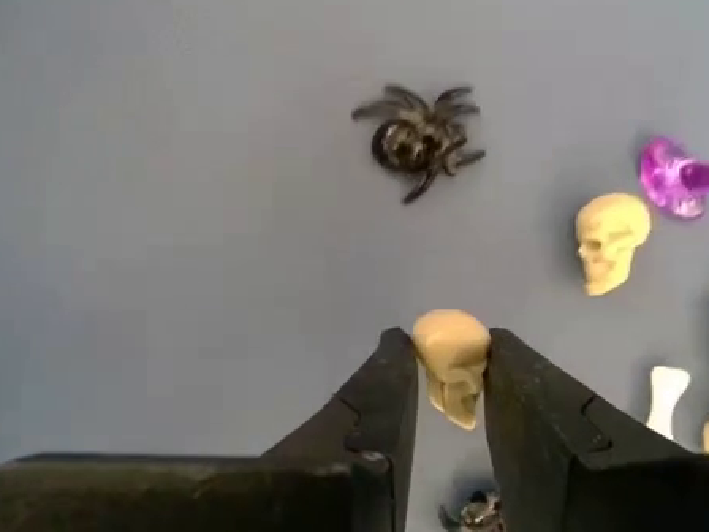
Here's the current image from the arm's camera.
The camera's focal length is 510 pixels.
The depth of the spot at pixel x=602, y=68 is 12.6 centimeters.
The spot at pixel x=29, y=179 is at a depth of 11.7 centimeters.
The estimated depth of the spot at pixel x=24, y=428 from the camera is 12.2 centimeters.
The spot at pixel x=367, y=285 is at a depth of 12.6 centimeters.
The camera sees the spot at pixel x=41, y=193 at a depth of 11.8 centimeters.
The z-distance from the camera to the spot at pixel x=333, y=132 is 12.2 centimeters.
